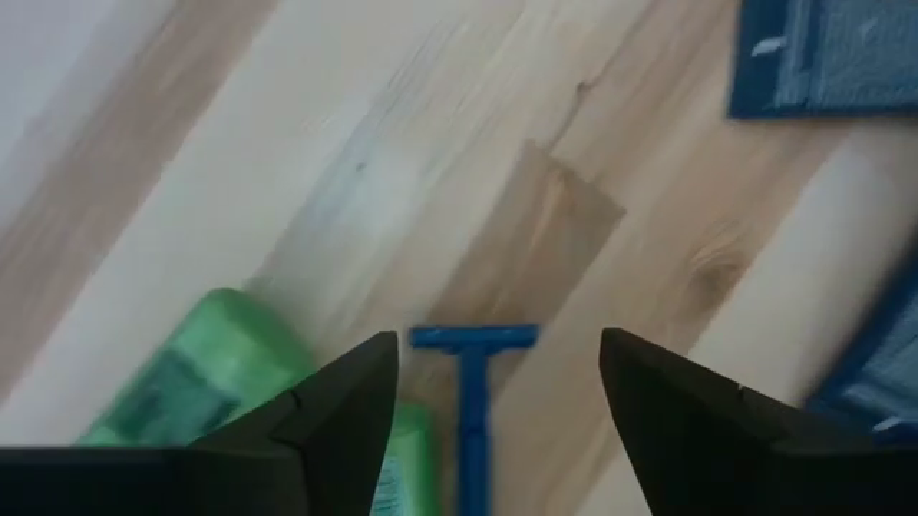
Input: If this photo were flipped top-to-bottom, would the green bottle @ (188, 380) be to the left or right of the blue razor @ (471, 394)?
Output: left
Input: Is a rightward move in the image the correct choice for getting from the blue razor @ (471, 394) to the green bottle @ (188, 380)?
Output: no
